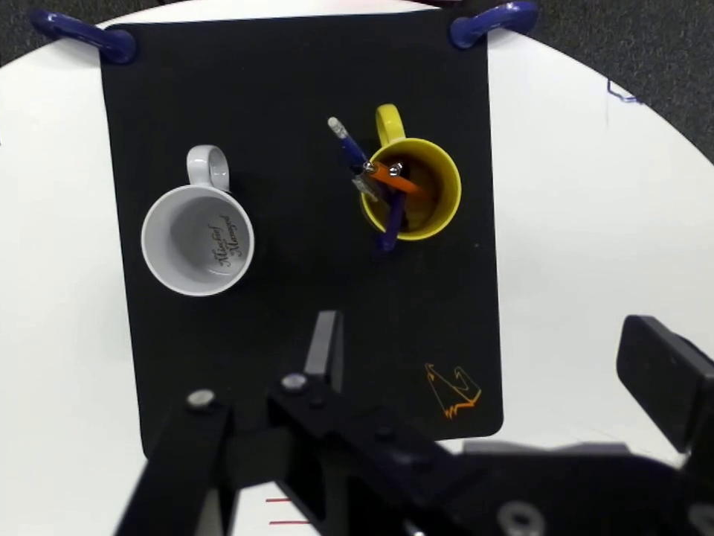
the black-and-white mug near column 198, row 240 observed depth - 19 in.
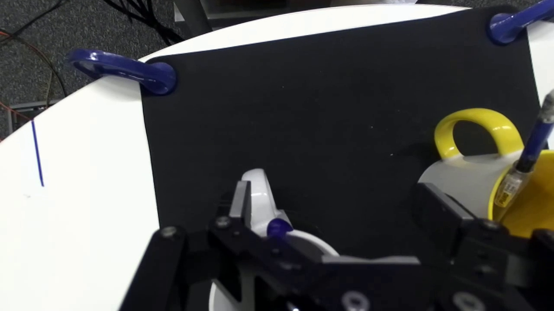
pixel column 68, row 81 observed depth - 40 in.
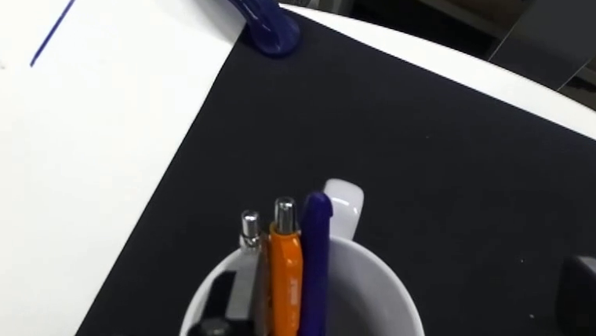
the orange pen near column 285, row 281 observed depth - 7 in.
